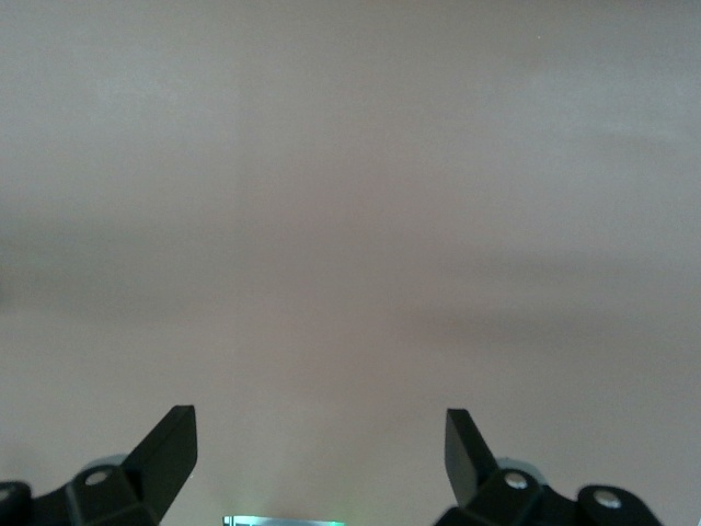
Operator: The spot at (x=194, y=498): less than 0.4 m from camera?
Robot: no
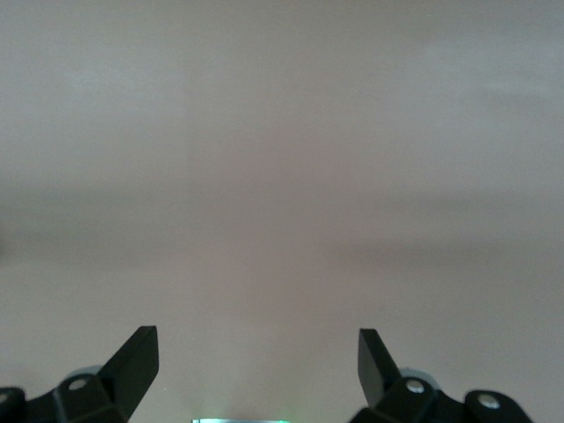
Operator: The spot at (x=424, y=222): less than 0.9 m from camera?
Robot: yes
